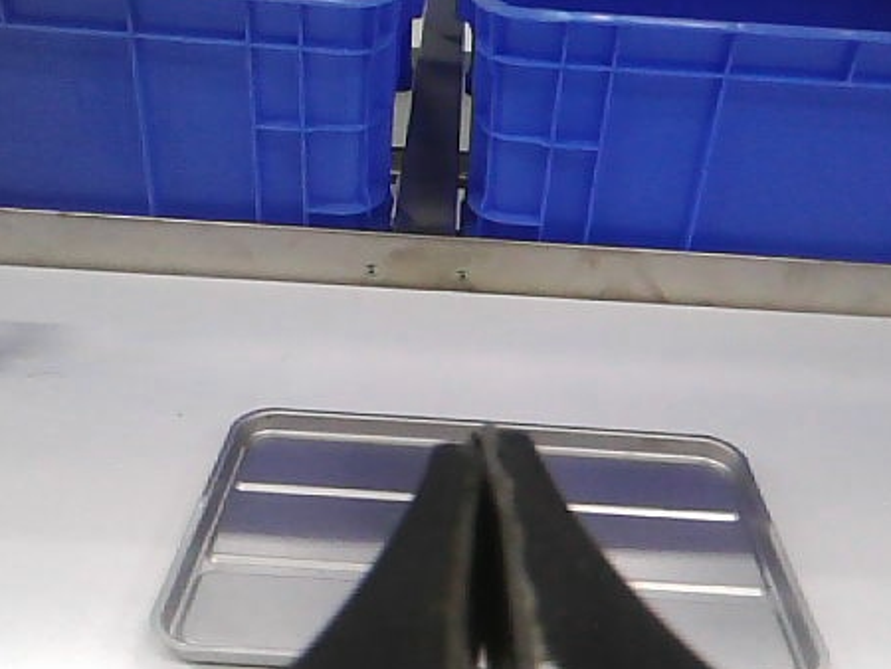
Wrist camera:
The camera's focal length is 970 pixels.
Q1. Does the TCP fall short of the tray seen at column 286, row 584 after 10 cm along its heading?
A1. yep

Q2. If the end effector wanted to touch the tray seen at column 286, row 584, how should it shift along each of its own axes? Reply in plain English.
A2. Using the gripper's own axes, the move from the fingertips to the tray seen at column 286, row 584 is 6.8 cm left, 16.8 cm down and 19.0 cm forward.

